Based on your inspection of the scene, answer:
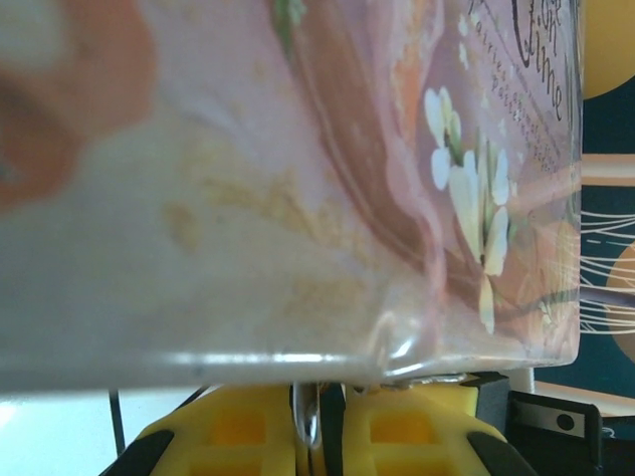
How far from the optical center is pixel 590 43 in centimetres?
51.7

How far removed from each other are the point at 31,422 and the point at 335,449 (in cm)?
10.5

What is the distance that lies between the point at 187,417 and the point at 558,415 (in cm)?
15.6

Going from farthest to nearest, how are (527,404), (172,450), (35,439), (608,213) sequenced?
(608,213) → (527,404) → (35,439) → (172,450)

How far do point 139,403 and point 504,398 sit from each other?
14.2cm

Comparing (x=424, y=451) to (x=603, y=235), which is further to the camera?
(x=603, y=235)

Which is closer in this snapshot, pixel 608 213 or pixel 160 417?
pixel 160 417

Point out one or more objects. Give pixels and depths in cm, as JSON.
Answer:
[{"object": "pink floral tin box", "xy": [297, 179], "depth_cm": 5.0}]

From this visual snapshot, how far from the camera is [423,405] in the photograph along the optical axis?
7.1 cm

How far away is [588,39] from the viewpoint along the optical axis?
0.517m

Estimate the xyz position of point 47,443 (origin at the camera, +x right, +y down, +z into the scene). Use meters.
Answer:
(-0.085, 0.065, 0.123)

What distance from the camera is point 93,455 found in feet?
0.459

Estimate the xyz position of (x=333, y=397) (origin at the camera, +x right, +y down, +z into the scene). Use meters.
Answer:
(0.003, 0.027, 0.068)

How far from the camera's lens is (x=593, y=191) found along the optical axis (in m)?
0.550

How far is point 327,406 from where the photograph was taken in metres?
0.067

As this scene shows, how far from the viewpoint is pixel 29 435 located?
118 millimetres

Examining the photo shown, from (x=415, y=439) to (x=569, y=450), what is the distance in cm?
12.7

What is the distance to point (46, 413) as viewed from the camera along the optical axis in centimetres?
12.2
